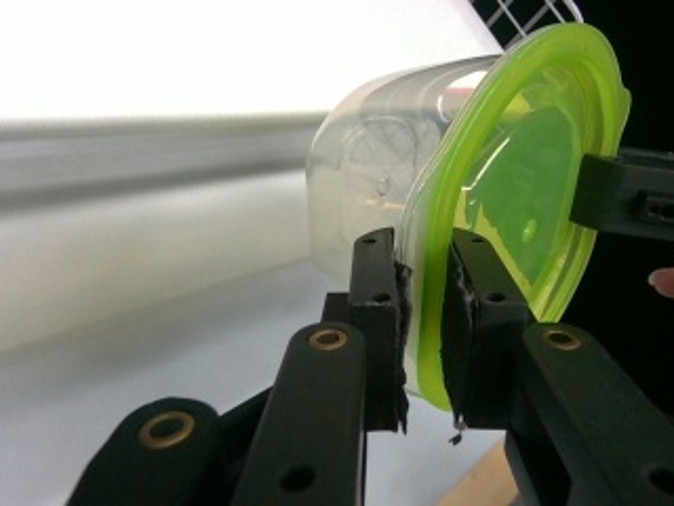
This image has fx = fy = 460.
Let me check the distance from pixel (592, 418) to pixel (91, 336). (Unit: metres)
0.308
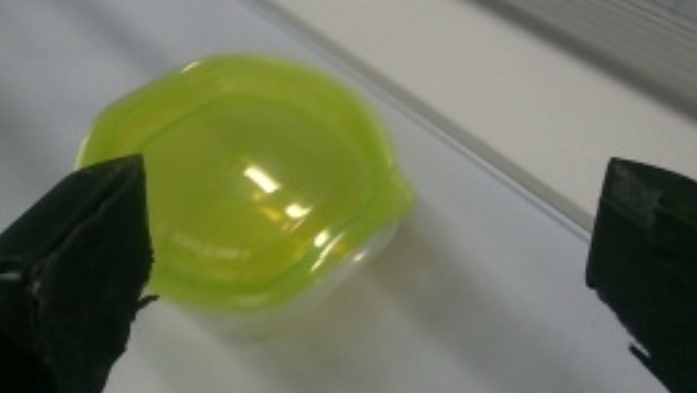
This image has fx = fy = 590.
Let me check the distance from pixel (50, 90) to pixel (248, 226). (Unit: metres)
0.174
